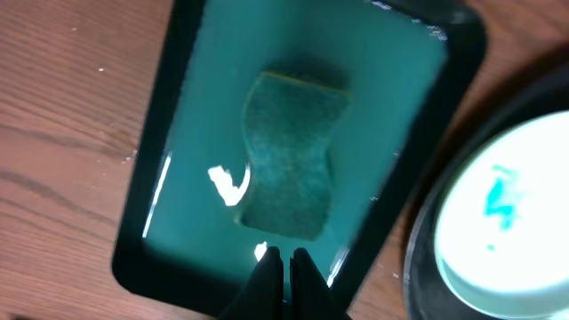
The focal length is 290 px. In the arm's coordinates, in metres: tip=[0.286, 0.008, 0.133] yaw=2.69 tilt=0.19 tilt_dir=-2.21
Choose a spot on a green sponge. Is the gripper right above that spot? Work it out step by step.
Green sponge: at (289, 155)
Spot straight below the gripper: (279, 162)
Offset right in the image ≈ 0.007 m
Offset up in the image ≈ 0.006 m
Image right, in the arm's axes = (cos(yaw), sin(yaw)) = (cos(2.69), sin(2.69)) = (-0.900, 0.436)
Image up, in the arm's axes = (-sin(yaw), cos(yaw)) = (-0.436, -0.900)
Move = offset right · image right + offset up · image up = 0.007 · (-0.900, 0.436) + 0.006 · (-0.436, -0.900) = (-0.009, -0.002) m
Target = tip + move = (0.286, 0.008) + (-0.009, -0.002) = (0.277, 0.006) m
Distance to move = √((-0.009)² + (-0.002)²) = 0.009 m
Lined up (within 0.02 m)? 0.009 < 0.02, so yes
